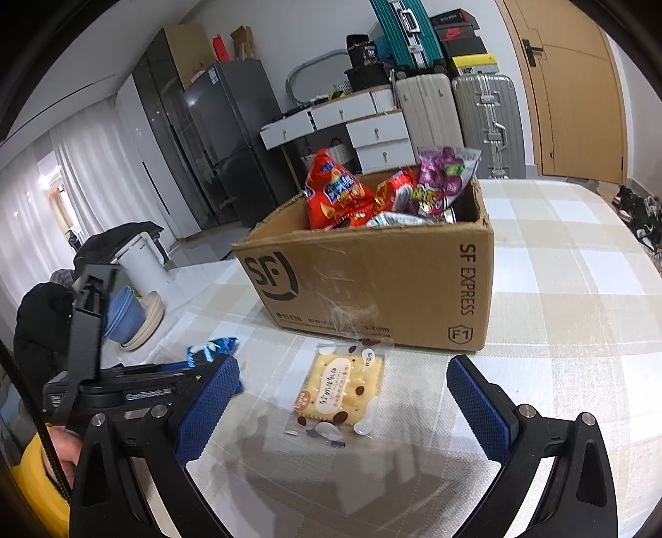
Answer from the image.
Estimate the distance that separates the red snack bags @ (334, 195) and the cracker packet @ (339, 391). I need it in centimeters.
19.8 centimeters
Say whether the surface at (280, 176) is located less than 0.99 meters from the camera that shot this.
No
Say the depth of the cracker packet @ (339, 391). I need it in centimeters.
19.1 centimeters
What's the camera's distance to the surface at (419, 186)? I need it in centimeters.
23.5 centimeters
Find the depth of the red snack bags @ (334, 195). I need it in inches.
10.4 inches
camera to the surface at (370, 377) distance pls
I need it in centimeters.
19.4 centimeters
